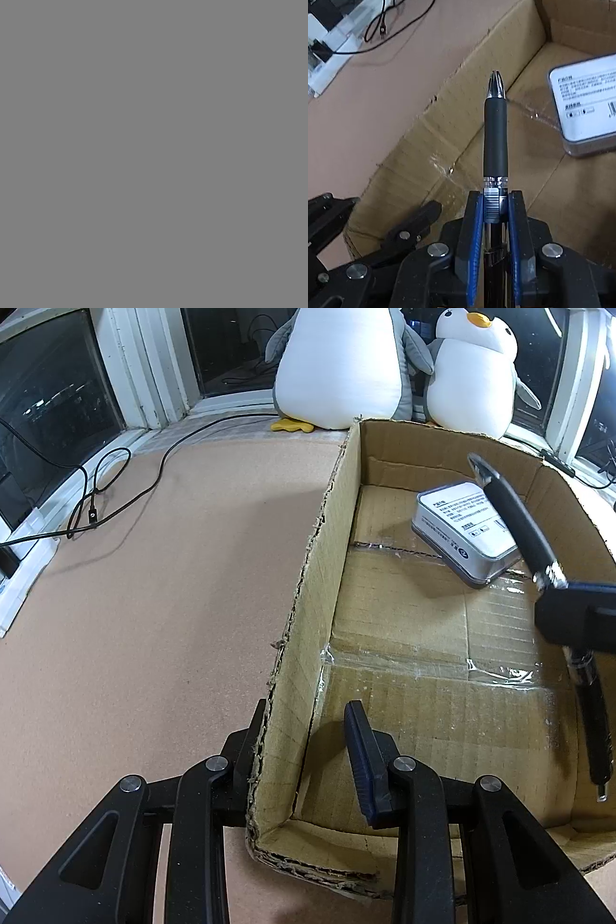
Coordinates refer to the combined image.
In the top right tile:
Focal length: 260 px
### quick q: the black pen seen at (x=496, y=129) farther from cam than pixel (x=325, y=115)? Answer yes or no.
no

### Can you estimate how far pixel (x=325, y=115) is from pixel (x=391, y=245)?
They're about 30.3 centimetres apart.

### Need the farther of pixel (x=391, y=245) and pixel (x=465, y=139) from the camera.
My answer is pixel (x=465, y=139).

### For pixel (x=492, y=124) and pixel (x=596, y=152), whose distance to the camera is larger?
I think pixel (x=596, y=152).

